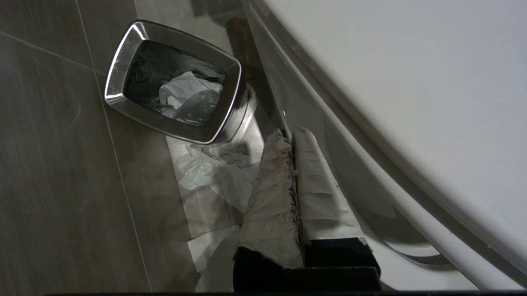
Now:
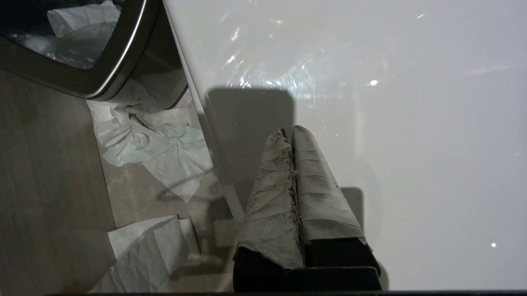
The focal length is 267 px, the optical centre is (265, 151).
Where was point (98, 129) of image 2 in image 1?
[178, 162]
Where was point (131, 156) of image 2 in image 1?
[201, 181]
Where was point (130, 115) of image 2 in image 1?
[201, 149]
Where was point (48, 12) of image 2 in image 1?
[160, 88]
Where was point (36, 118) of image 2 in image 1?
[146, 158]
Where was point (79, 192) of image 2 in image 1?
[171, 210]
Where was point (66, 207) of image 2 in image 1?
[167, 222]
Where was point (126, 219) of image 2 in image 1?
[198, 231]
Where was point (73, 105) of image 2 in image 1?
[159, 146]
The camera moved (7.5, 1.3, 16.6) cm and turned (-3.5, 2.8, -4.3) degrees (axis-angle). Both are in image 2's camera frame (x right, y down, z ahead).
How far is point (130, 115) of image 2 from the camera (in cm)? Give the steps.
In image 1: (201, 149)
Lens distortion: small
Corrected for the turn = (201, 149) rotated by (3.5, -2.8, 4.3) degrees = (188, 127)
Shift in x = 188 - 130 = 58 px
Pixels from centre = 188 - 265 = -77 px
Depth = (focal length · move right - pixels from centre · move ahead) / shift = (267 · 7.5 - (-77) · 16.6) / 58 = (2002.5 - (-1278.2)) / 58 = 3280.7 / 58 = 56.6 cm
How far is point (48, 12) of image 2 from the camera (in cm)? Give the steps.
In image 1: (160, 88)
Lens distortion: small
Corrected for the turn = (160, 88) rotated by (3.5, -2.8, 4.3) degrees = (149, 60)
Shift in x = 149 - 48 = 101 px
Pixels from centre = 149 - 265 = -116 px
Depth = (focal length · move right - pixels from centre · move ahead) / shift = (267 · 7.5 - (-116) · 16.6) / 101 = (2002.5 - (-1925.6)) / 101 = 3928.1 / 101 = 38.9 cm
